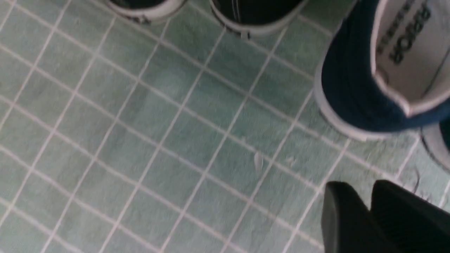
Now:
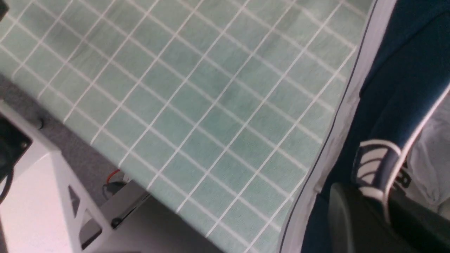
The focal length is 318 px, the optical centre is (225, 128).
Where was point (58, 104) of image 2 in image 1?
out of view
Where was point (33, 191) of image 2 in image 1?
out of view
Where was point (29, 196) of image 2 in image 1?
out of view
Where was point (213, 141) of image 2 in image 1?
out of view
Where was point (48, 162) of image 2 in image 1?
out of view
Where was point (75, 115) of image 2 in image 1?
out of view
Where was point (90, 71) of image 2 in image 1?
out of view
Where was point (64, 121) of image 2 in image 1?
out of view
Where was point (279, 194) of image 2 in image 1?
out of view
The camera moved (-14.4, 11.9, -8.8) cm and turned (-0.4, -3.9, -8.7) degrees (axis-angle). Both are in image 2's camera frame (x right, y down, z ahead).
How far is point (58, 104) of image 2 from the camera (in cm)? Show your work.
Match in image 1: out of view, so can't triangulate
Estimated depth ≈ 42.9 cm
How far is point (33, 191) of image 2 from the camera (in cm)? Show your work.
Match in image 1: out of view, so can't triangulate
Estimated depth ≈ 46.1 cm
